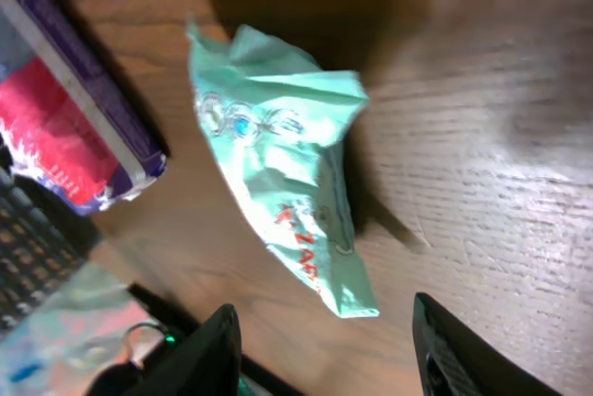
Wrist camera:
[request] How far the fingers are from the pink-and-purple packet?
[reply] 20.0cm
